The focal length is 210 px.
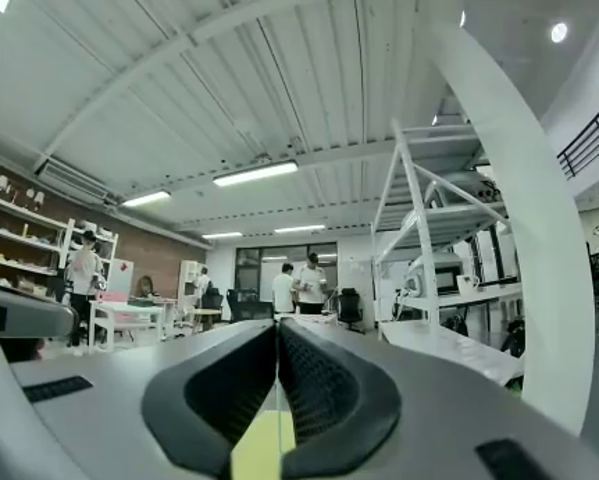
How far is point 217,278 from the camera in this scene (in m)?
5.101

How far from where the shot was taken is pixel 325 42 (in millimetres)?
1264

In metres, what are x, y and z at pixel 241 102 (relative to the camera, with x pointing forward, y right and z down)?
(1.829, -0.586, -1.416)

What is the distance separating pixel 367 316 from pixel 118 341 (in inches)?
212.64

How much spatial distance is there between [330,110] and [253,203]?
9.189 ft

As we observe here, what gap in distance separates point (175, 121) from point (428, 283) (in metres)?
2.761

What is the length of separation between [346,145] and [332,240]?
340.0 centimetres

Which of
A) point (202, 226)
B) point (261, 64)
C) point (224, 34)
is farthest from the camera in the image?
point (202, 226)

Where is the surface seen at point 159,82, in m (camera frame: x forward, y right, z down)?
(1.420, -1.340, -1.497)

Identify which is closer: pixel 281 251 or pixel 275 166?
pixel 275 166

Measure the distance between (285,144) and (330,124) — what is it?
0.642 metres

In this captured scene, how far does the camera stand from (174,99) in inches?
64.96

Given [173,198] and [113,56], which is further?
[173,198]

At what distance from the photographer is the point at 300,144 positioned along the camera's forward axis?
8.375 feet

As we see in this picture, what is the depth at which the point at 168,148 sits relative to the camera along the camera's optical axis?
2386 millimetres

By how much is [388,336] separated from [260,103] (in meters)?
2.685

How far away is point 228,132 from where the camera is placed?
225.0 centimetres

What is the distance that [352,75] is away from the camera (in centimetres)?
158.4

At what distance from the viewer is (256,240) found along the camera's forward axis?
5459mm

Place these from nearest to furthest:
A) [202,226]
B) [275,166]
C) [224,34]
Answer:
1. [224,34]
2. [275,166]
3. [202,226]

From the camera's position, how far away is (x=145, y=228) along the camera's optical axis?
4.447 meters

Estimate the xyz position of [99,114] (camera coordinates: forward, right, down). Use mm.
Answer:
(1563, -2353, -1427)

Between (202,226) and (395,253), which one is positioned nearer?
(395,253)
